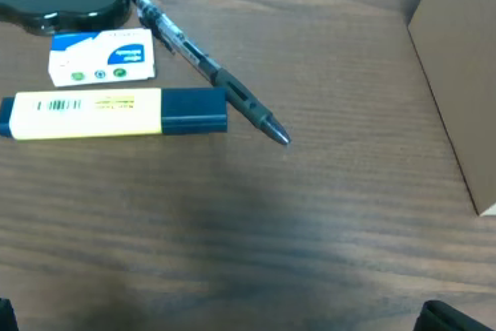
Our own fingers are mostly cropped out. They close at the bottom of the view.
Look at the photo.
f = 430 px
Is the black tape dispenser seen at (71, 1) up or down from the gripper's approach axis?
up
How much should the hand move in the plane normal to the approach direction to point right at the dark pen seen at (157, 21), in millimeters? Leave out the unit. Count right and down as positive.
(-33, -39)
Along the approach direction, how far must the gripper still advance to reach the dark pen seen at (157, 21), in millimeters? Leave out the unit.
201
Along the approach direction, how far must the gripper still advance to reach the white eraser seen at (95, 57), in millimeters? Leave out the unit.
165
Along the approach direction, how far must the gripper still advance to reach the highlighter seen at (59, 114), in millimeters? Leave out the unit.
134
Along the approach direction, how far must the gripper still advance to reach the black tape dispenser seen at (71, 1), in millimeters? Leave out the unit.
200
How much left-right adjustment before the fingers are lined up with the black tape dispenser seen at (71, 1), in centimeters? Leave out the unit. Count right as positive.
-8.3
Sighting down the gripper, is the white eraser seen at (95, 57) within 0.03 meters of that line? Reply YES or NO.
NO
